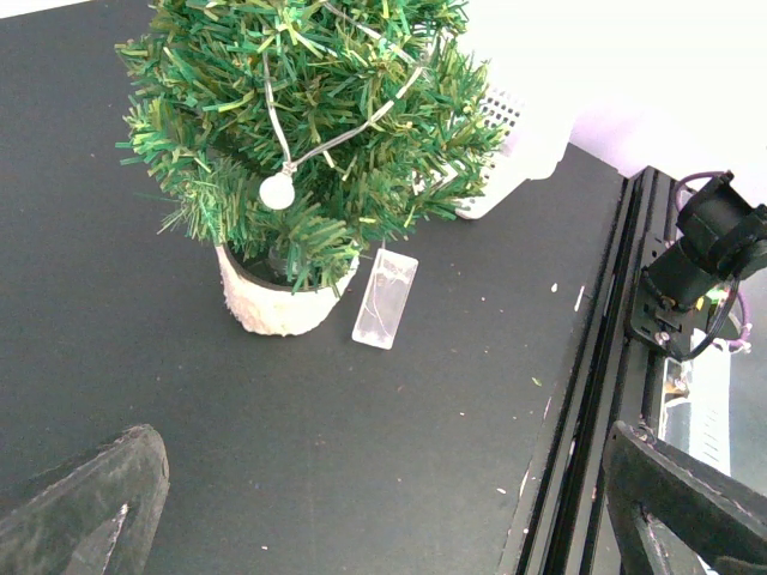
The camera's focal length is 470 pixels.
Query: With fingertips that can travel 9 cm in a straight line, would the gripper manage to reach the white ball? Yes or no?
Result: no
Query: gripper left or right of the tree?
Result: right
Query: Measured from the camera, is the white pot at x=267, y=310 farther or closer than the white ball?
Result: farther
